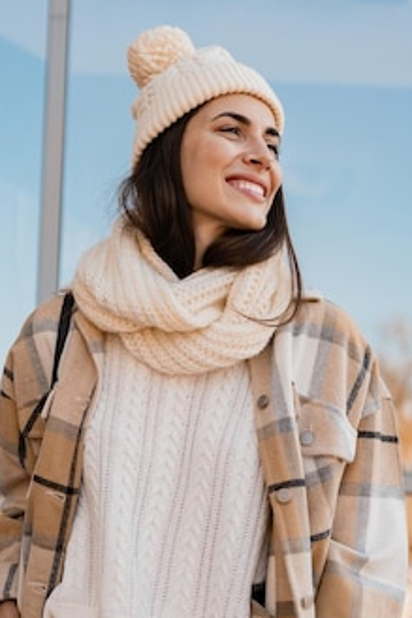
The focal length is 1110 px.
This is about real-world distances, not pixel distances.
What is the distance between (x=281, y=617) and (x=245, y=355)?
396 mm

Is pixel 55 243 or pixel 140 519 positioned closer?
pixel 140 519

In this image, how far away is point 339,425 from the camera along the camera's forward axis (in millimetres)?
1692

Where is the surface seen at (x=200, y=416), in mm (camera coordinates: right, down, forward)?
(-9, 166, 1711)

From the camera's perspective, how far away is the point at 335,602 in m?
1.61

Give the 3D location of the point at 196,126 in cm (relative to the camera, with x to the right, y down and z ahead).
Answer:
(-2, -30, 187)

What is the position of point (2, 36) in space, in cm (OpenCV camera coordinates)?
(-73, -97, 403)

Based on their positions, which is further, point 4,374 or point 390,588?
point 4,374

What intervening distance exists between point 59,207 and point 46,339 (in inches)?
77.3

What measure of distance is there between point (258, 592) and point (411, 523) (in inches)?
83.9

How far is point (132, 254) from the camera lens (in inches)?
71.4

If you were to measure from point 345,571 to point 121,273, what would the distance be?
1.91ft

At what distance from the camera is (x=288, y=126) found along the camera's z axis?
404cm

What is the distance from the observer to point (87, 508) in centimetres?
173

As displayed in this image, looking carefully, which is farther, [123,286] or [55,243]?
[55,243]

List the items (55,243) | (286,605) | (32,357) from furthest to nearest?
(55,243)
(32,357)
(286,605)

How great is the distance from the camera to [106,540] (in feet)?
5.41

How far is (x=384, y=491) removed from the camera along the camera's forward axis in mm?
1709

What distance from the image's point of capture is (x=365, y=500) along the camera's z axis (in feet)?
5.54

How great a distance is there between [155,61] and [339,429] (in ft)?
2.49

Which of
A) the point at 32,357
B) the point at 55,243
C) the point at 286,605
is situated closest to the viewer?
the point at 286,605

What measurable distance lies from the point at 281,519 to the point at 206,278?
41 centimetres

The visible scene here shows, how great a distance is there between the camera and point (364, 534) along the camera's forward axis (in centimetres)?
167
